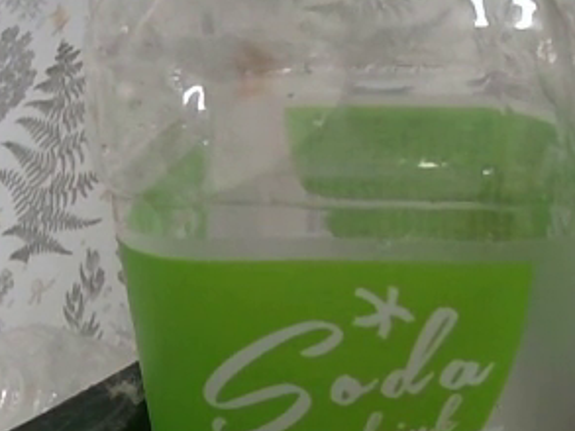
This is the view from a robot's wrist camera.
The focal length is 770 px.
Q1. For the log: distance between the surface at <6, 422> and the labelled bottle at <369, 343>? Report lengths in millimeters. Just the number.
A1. 269

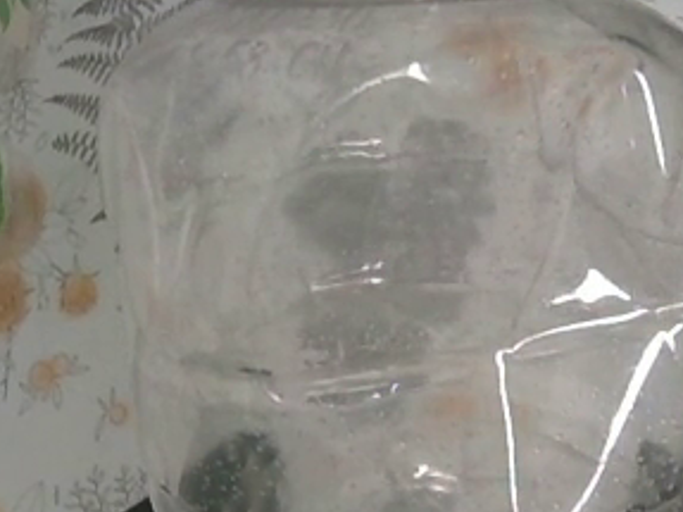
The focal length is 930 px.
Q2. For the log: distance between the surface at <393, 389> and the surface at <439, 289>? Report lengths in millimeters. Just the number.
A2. 8

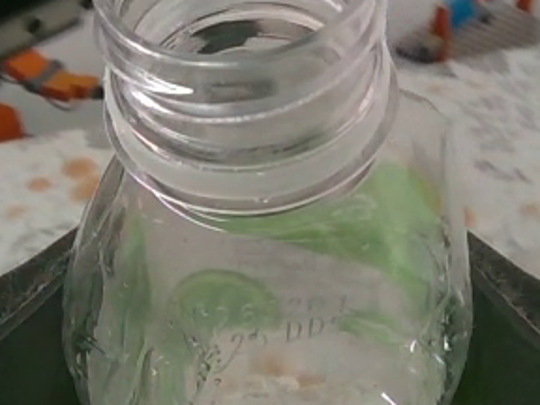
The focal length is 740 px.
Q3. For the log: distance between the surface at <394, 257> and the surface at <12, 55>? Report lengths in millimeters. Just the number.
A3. 188

